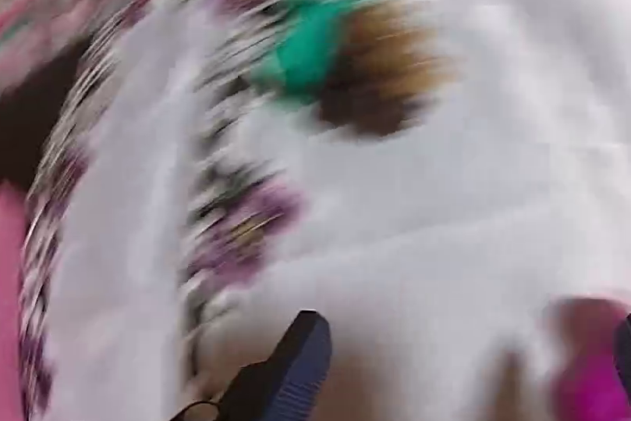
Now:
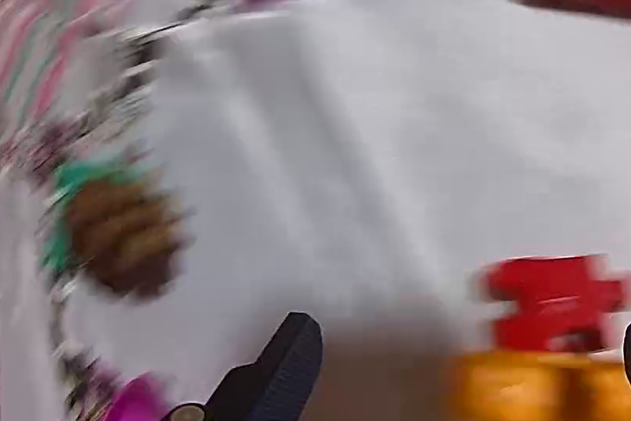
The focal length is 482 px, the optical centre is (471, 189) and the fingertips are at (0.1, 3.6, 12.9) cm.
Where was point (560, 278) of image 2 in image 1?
out of view
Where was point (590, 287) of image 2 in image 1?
out of view
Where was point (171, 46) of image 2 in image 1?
out of view
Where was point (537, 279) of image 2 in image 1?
out of view
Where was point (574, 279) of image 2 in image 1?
out of view
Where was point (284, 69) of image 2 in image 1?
[554, 10]
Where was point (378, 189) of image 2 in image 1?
out of view
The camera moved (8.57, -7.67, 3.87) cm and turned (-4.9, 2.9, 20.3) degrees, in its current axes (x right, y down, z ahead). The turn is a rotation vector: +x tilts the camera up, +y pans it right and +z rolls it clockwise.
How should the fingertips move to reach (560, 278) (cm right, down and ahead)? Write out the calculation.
In image 1: out of view, so can't triangulate
Depth by eye: about 14.8 cm
Right of the camera = (x - centre x) * depth / focal length = (560 - 471) * 14.8 / 482 = 2.7 cm
Down from the camera = (y - centre y) * depth / focal length = (278 - 189) * 14.8 / 482 = 2.7 cm
From the fingertips = (right, down, depth) - fingertips = (2.7, 2.7, 14.8) - (0.1, 3.6, 12.9) = (2.6, -0.9, 1.9) cm
Between the fingers? no
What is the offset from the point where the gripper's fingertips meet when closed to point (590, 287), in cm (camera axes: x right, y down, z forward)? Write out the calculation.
In image 1: out of view, so can't triangulate
Depth by eye: about 14.6 cm
Right of the camera: about 3.7 cm
Down from the camera: about 3.1 cm
From the fingertips = (right, down, depth) - fingertips = (3.7, 3.1, 14.6) - (0.1, 3.6, 12.9) = (3.6, -0.5, 1.7) cm
Between the fingers? no
